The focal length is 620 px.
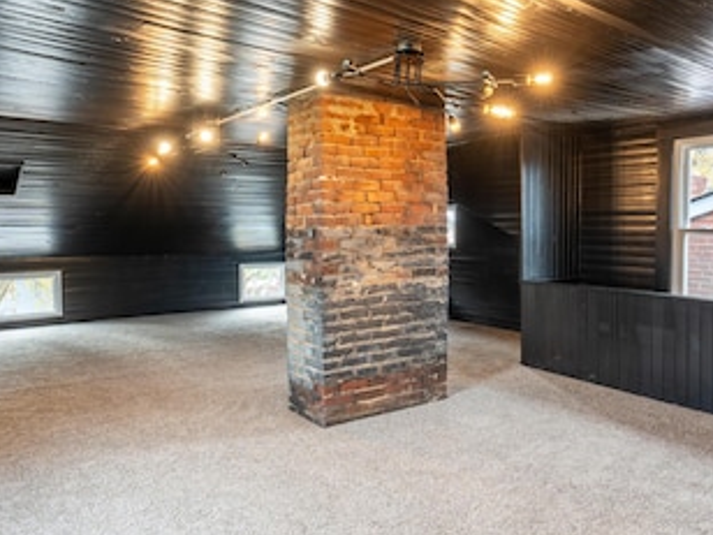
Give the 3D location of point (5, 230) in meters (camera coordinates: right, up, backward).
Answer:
(-3.89, 0.43, -7.16)

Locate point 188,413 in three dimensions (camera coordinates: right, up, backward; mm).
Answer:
(-1088, -948, -4198)

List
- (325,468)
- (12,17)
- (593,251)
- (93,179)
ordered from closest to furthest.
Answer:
(12,17), (325,468), (593,251), (93,179)

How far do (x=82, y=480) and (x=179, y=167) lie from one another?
14.4ft

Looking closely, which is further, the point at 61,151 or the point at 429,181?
the point at 61,151

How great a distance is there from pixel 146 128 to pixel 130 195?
180 cm

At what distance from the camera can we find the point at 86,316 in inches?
332

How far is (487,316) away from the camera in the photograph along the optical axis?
7.59 m

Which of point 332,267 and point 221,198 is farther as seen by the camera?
point 221,198

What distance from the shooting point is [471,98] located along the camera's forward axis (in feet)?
13.9

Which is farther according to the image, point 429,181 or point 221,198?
point 221,198

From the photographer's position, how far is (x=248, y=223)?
8.63 metres

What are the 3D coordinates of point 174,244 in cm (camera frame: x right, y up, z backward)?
(-245, 33, -863)

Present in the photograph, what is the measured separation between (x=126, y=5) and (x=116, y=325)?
629cm

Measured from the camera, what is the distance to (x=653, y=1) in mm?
2180

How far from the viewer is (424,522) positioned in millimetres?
2598

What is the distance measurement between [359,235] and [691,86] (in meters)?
2.24

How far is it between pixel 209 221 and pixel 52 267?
205cm

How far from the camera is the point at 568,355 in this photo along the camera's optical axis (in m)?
4.98

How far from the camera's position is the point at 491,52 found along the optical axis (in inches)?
121

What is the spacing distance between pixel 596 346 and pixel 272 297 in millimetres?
6006

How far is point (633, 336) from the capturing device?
450cm

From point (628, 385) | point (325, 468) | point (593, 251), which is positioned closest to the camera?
point (325, 468)
